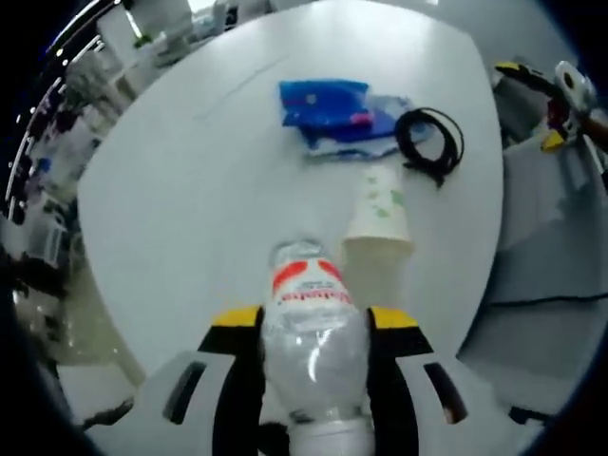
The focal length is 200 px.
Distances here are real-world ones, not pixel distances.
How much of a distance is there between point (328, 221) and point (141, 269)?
305 millimetres

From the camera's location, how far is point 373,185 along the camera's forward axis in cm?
18.6

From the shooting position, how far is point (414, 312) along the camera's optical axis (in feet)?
0.63

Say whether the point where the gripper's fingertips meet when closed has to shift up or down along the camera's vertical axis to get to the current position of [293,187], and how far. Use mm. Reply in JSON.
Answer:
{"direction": "up", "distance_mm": 97}

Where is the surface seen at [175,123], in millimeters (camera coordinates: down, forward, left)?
(-227, 336, 309)

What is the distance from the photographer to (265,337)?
7.7cm

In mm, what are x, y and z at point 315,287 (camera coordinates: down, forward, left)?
(31, 97, -2)

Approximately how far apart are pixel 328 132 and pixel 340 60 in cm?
28.6

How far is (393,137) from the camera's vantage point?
26.4 centimetres

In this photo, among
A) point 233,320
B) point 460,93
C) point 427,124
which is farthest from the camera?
point 460,93

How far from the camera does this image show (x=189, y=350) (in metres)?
0.19

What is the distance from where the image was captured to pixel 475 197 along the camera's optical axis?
9.02 inches

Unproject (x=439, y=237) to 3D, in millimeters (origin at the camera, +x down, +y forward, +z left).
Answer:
(16, 217, -160)

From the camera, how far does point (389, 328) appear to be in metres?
0.08

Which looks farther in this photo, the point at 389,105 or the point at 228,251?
the point at 389,105

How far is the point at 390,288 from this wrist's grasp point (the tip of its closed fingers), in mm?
123

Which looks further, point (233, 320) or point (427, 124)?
point (427, 124)

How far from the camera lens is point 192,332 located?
201 mm

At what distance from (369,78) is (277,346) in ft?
1.50

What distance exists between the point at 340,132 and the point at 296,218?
0.14 metres

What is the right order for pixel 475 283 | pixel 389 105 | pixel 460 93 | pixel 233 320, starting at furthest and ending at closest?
pixel 460 93 → pixel 389 105 → pixel 475 283 → pixel 233 320

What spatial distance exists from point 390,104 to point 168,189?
1.328 ft

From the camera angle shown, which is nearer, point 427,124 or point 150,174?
point 427,124

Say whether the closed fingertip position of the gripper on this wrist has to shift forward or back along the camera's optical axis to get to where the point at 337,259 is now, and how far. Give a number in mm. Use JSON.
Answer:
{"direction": "forward", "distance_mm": 96}

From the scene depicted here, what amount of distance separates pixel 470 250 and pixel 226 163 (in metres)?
0.37

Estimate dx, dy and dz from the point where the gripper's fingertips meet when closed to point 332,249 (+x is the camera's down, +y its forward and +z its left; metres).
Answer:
(-0.022, 0.100, -0.026)

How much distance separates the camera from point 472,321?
177 mm
